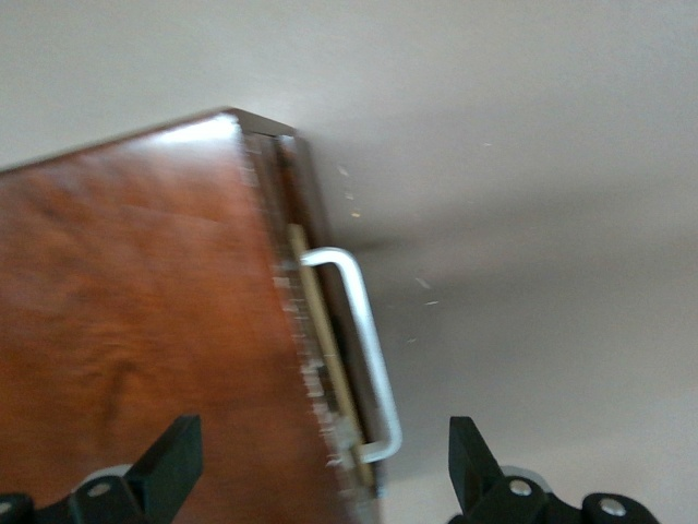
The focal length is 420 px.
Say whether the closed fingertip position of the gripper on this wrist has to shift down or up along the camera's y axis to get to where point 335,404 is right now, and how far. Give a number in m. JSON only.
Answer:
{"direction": "down", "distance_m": 0.024}

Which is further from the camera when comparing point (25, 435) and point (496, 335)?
point (496, 335)

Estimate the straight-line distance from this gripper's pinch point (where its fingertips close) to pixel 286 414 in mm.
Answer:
91

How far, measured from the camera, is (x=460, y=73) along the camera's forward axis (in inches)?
15.23

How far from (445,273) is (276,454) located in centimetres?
25.5

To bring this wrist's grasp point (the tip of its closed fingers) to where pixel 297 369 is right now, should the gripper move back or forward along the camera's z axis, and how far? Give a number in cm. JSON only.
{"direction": "forward", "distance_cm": 7.5}

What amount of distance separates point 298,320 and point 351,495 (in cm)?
12.1

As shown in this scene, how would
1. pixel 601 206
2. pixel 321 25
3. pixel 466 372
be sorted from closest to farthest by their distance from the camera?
1. pixel 321 25
2. pixel 601 206
3. pixel 466 372

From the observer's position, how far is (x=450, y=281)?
0.44 metres

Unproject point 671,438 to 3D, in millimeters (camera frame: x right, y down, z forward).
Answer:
(372, 200, 490)

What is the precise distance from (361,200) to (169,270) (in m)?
0.23

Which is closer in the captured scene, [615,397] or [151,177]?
[151,177]

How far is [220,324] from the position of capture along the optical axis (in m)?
0.23

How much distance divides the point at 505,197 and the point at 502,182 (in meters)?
0.01

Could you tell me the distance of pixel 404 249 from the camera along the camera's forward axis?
1.411ft

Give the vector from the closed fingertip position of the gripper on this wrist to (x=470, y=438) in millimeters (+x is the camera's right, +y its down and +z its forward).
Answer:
(47, -10, -35)

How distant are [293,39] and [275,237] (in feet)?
0.81

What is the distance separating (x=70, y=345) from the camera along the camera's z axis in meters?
0.23

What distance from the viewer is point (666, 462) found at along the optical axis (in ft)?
1.64

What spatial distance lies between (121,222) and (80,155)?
0.04 m

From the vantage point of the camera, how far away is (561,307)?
1.465ft

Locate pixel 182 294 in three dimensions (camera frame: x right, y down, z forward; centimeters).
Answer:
(-9.1, 1.5, 22.7)

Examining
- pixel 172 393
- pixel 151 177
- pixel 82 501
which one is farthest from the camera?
pixel 172 393

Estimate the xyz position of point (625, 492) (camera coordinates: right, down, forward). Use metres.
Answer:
(0.333, 0.275, 0.510)

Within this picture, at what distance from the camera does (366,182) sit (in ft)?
1.35

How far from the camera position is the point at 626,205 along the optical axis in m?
0.42

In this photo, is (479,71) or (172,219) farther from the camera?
(479,71)
